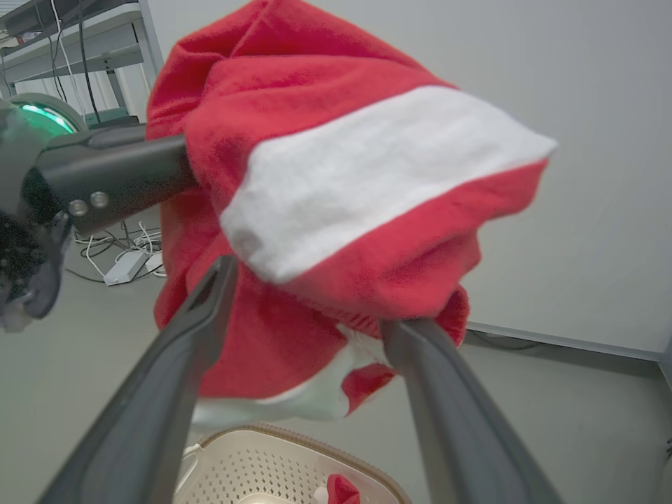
how far away is point <479, 329> from the camera in this shot
I need it in mm. 719 mm
Estimate depth: point <155, 260>. I need it in mm. 1221 mm
Is it more than 1000 mm from the camera to point <580, 288>? no
Estimate the camera's range to point <353, 487>. I need it in mm. 397 mm
Depth-wise, which is further back, point <432, 105> or point <424, 40>? point <424, 40>
Camera distance of point <38, 47>, in mm? 989 mm
Distance of point <479, 329> relative to point <424, 40>, in mm? 539 mm
